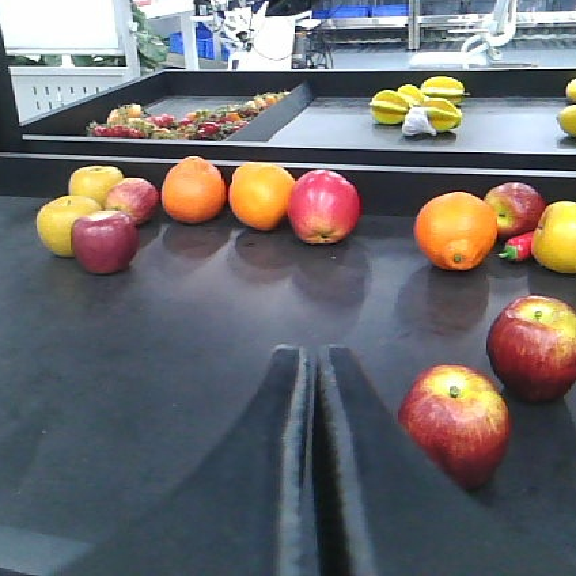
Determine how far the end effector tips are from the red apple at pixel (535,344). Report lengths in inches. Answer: 18 inches.
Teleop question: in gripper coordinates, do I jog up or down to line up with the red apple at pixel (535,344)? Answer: Down.
